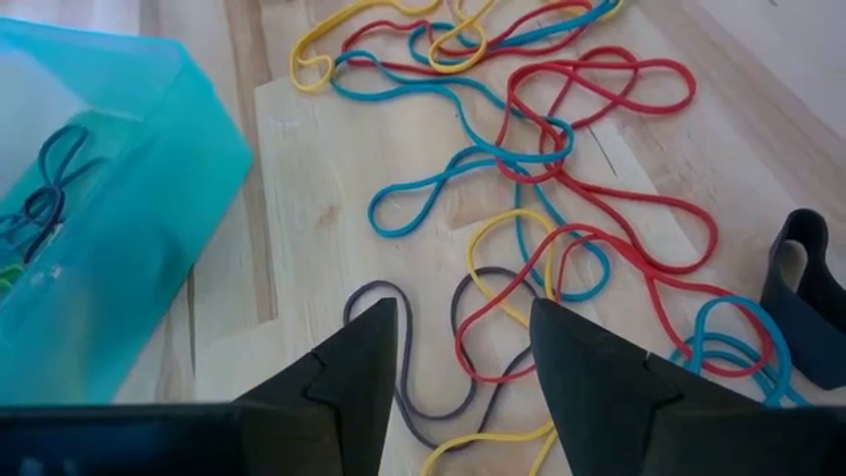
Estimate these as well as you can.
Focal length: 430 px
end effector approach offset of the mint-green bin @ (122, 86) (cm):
16.1
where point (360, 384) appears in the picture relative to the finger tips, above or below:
below
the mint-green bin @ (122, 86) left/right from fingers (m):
0.185 left
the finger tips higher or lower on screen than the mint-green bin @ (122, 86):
lower
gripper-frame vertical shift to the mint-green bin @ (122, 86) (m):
0.056 up
